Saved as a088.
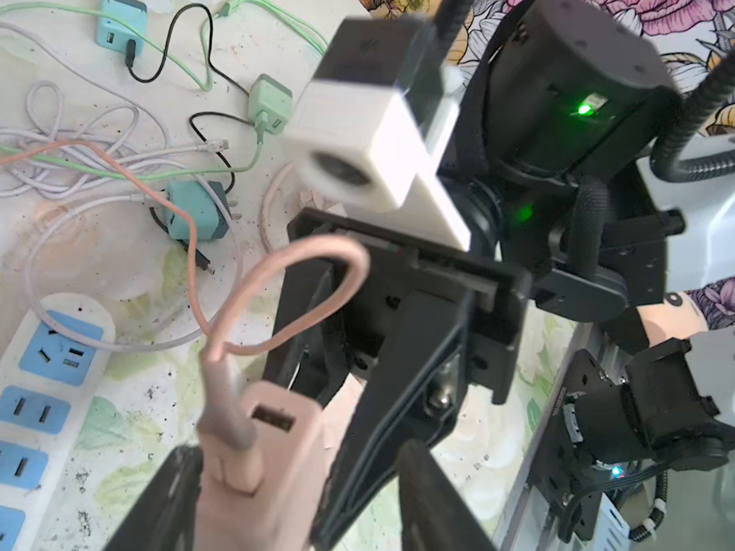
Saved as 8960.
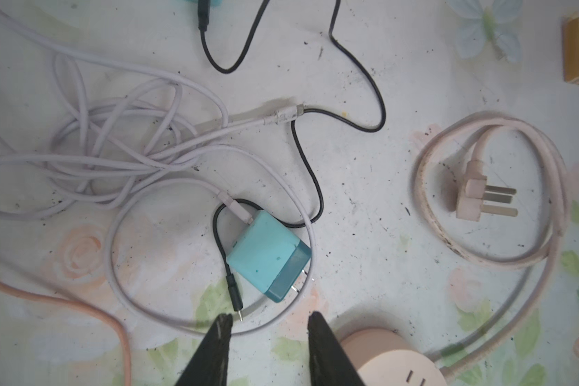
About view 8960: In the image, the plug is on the right.
